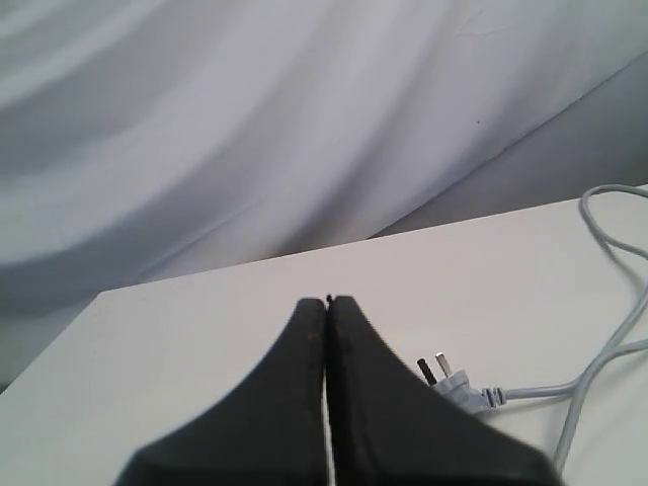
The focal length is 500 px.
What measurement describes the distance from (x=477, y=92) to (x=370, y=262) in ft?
1.330

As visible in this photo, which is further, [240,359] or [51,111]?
[51,111]

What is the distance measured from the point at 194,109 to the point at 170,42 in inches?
4.34

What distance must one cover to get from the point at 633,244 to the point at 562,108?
41.2cm

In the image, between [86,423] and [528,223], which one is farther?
[528,223]

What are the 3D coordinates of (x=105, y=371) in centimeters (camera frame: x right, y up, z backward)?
(-24.1, -16.8, -56.0)

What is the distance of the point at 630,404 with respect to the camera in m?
0.337

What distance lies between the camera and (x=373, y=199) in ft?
3.041

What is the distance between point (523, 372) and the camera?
1.288 ft

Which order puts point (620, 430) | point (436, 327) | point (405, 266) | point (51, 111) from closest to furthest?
point (620, 430) < point (436, 327) < point (405, 266) < point (51, 111)

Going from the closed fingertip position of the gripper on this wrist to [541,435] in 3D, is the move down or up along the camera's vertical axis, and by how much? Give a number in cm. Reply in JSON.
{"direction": "down", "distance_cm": 11.2}

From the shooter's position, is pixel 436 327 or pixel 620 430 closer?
pixel 620 430

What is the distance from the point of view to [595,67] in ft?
2.743

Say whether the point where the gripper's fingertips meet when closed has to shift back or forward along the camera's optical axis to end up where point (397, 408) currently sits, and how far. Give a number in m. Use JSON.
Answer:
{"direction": "back", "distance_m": 0.050}

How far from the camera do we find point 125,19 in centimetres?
78.5

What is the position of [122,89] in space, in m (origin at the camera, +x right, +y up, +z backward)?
(-0.327, 0.214, -0.821)

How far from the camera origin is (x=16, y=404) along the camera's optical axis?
543mm

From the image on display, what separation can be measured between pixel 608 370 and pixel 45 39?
861 mm

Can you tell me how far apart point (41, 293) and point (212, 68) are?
0.518 m

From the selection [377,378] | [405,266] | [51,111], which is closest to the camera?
[377,378]

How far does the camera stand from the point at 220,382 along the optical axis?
0.486m

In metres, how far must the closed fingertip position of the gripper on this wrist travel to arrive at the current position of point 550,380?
0.321

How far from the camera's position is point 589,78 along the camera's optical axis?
2.766 feet

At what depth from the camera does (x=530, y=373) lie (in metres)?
0.389

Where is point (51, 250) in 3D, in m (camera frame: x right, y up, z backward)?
(-0.478, -0.053, -0.888)

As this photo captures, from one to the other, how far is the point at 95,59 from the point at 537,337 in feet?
2.457

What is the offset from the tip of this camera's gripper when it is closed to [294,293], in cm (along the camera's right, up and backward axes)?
(-3.6, -5.7, -49.3)
